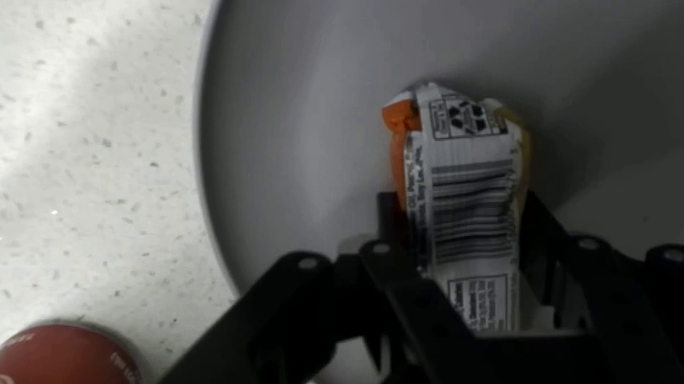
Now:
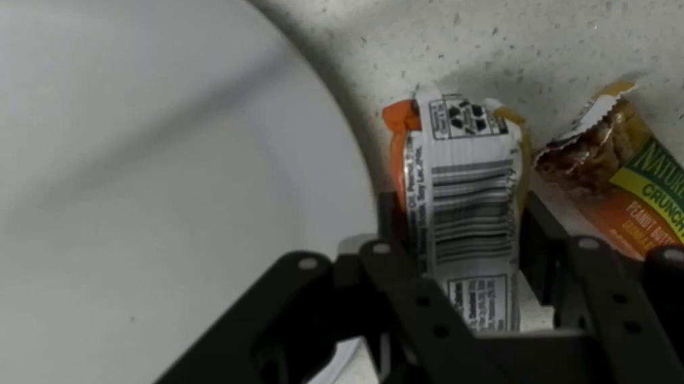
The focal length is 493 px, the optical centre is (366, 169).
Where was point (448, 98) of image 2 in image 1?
moved
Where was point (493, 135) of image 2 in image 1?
moved
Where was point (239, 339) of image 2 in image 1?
on the gripper
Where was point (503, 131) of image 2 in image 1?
moved
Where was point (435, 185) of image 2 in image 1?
moved
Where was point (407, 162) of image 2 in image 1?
moved
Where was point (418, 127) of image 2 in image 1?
moved
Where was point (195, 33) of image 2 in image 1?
out of view
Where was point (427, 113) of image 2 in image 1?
moved
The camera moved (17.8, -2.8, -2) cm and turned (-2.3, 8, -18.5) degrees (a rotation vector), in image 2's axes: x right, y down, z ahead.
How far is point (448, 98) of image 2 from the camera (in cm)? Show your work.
Same point in image 1: it moved, so can't triangulate
Estimated depth: about 15.3 cm
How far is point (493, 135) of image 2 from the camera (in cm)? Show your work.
Same point in image 1: it moved, so can't triangulate
Estimated depth: about 14.3 cm
